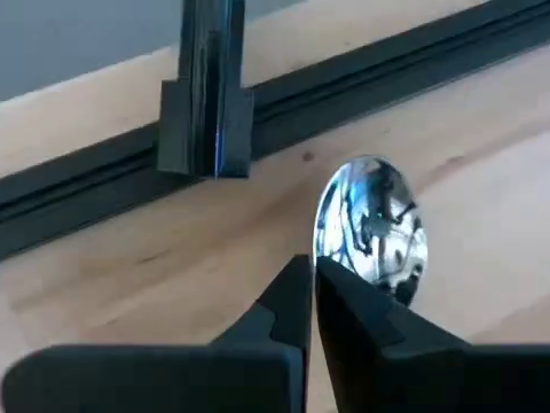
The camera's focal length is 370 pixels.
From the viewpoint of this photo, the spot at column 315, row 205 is 128 millimetres away.
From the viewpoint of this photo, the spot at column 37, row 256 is 114 millimetres away.
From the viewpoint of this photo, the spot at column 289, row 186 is 126 millimetres away.
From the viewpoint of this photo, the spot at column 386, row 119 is 132 millimetres away.
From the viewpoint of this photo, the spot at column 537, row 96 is 142 millimetres away.
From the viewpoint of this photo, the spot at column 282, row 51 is 116 millimetres away.
